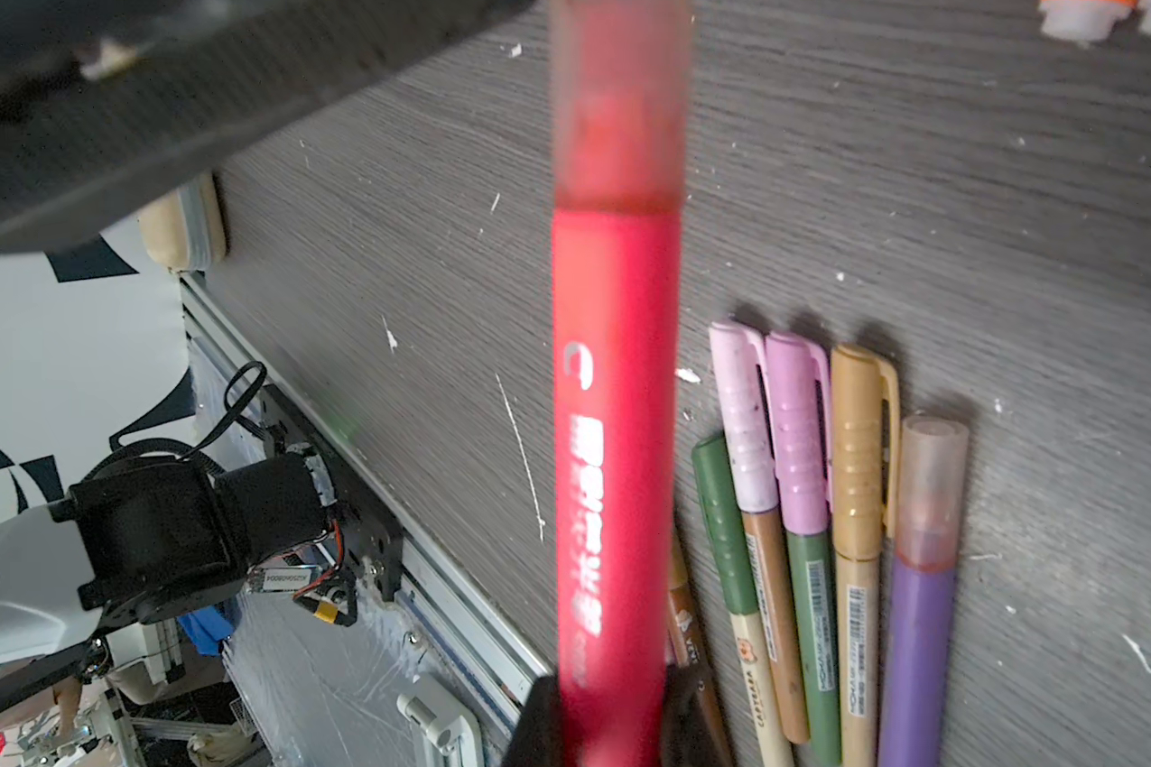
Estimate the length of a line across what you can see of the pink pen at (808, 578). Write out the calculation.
True size ≈ 13.4 cm
Opposite edges: (796, 335), (817, 758)
Size in the image = √((817 − 796)² + (758 − 335)²) = 424 px
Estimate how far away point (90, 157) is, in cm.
6.6
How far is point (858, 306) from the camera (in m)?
0.170
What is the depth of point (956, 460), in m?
0.152
